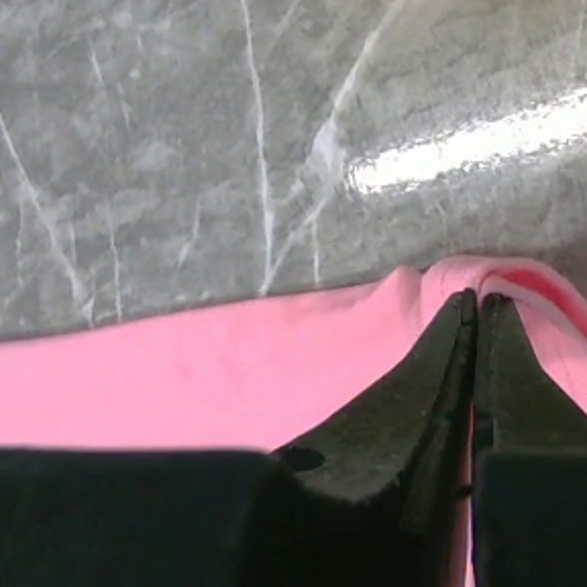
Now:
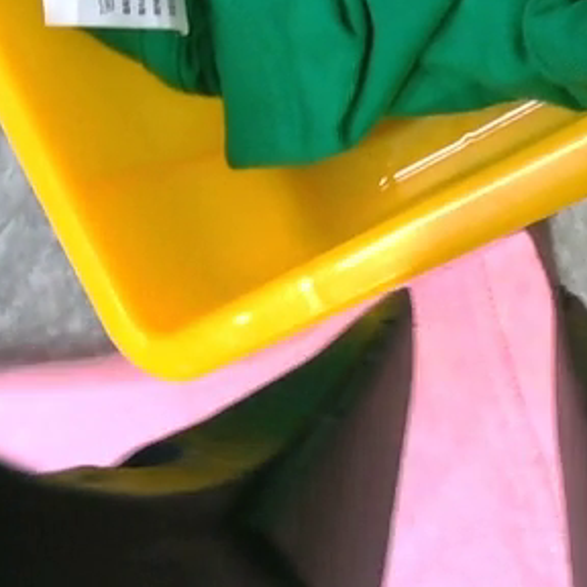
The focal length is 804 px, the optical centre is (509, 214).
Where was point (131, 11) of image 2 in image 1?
out of view
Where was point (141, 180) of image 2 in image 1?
out of view
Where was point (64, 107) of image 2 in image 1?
out of view
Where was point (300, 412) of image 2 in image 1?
on the gripper
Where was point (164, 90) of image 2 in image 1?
out of view
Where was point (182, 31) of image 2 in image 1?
out of view
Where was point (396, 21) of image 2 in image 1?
out of view
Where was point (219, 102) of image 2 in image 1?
out of view
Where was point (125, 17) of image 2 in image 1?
out of view
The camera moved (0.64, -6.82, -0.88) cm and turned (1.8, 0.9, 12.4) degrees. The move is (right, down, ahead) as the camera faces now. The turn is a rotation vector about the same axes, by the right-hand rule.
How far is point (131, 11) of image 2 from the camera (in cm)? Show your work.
Same point in image 1: out of view, so can't triangulate
Estimated depth ≈ 18.6 cm
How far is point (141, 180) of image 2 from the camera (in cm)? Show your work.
Same point in image 1: out of view, so can't triangulate
Estimated depth ≈ 19.0 cm
